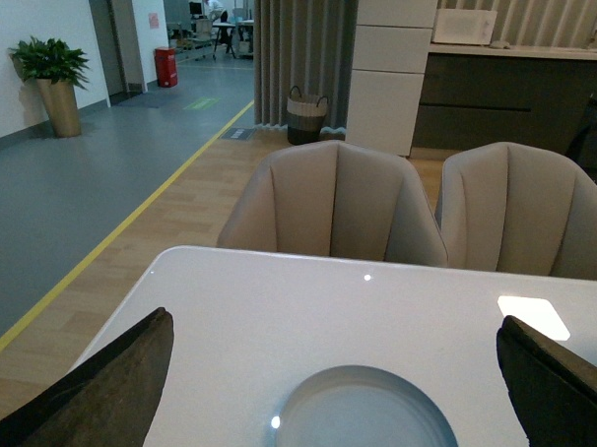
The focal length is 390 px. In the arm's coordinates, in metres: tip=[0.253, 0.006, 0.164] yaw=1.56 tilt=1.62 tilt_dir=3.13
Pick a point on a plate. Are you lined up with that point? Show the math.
Plate: pixel (369, 422)
Going straight down, the gripper lands: below the image
Error right in the image ≈ 0.089 m
Error up in the image ≈ 0.231 m
Image right, in the arm's axes = (cos(yaw), sin(yaw)) = (cos(1.56), sin(1.56)) = (0.011, 1.000)
Image up, in the arm's axes = (-sin(yaw), cos(yaw)) = (-1.000, 0.011)
Move = error right × image right + error up × image up = 0.089 × (0.011, 1.000) + 0.231 × (-1.000, 0.011) = (-0.230, 0.092) m
Target = tip + move = (0.253, 0.006) + (-0.230, 0.092) = (0.023, 0.098) m
Length of the move = √((-0.230)² + 0.092²) = 0.248 m
Lined up (within 0.02 m)? 0.248 ≥ 0.02, so no
